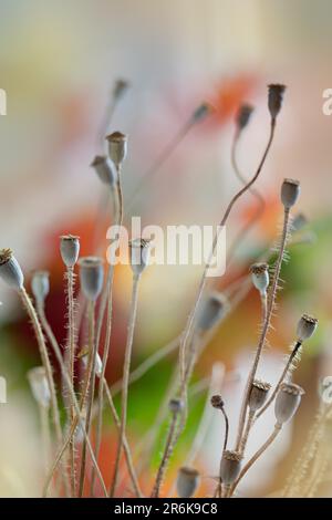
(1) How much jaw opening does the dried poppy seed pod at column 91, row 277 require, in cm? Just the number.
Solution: 0.8
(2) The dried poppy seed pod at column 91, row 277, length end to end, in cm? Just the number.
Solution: 1.5
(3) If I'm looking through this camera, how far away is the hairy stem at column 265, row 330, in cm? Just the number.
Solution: 42.7
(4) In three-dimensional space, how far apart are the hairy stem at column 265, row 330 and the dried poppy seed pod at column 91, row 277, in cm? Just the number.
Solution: 7.6
